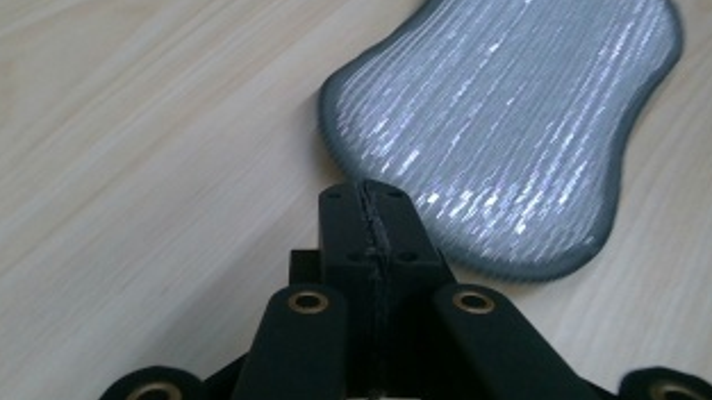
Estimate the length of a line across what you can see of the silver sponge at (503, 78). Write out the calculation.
Real span ≈ 9.0 cm
Edges: (419, 9), (619, 173)
Span in the image = √((619 − 419)² + (173 − 9)²) = 259 px
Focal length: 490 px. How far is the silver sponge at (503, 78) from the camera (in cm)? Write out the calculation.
Depth = focal length × real span / span in the image = 490 × 9.0 / 259 = 17.0 cm
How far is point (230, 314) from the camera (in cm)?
13.8
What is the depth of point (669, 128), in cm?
18.9
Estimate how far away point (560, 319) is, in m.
0.147
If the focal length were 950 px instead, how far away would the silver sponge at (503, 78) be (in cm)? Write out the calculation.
Depth = focal length × real span / span in the image = 950 × 9.0 / 259 = 33.0 cm
